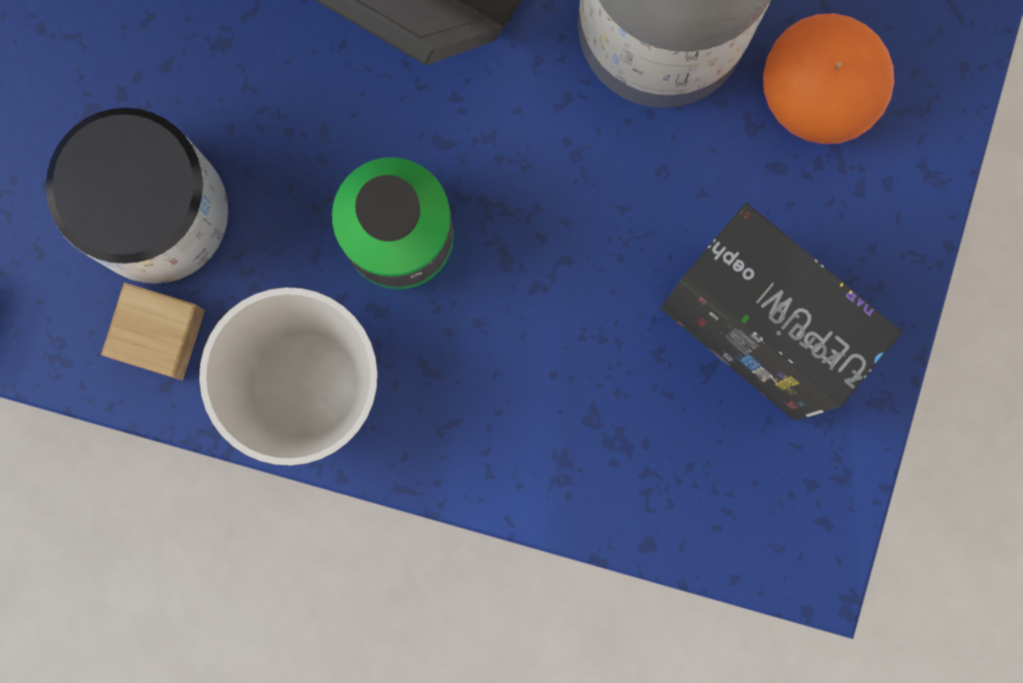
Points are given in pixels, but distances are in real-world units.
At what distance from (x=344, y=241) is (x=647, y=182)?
177 mm

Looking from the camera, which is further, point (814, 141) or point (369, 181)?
point (814, 141)

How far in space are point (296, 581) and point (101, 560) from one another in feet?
0.53

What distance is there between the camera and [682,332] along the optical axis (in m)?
1.25

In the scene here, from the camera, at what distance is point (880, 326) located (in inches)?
42.08

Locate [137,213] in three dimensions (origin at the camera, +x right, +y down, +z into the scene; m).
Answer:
(-0.175, -0.060, 1.143)

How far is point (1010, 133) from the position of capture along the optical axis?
79.82 inches

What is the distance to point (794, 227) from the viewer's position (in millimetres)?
1253

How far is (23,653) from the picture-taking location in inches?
78.69

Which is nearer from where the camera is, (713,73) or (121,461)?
(713,73)

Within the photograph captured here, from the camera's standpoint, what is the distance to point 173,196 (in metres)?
1.14

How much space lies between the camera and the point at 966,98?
1.26m

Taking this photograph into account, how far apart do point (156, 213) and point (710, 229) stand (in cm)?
29.0

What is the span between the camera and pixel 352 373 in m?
1.24

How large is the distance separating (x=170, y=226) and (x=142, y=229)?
13 mm

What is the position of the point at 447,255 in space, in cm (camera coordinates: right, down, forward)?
(-3.2, -4.4, 124.2)

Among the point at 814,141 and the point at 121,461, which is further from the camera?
the point at 121,461
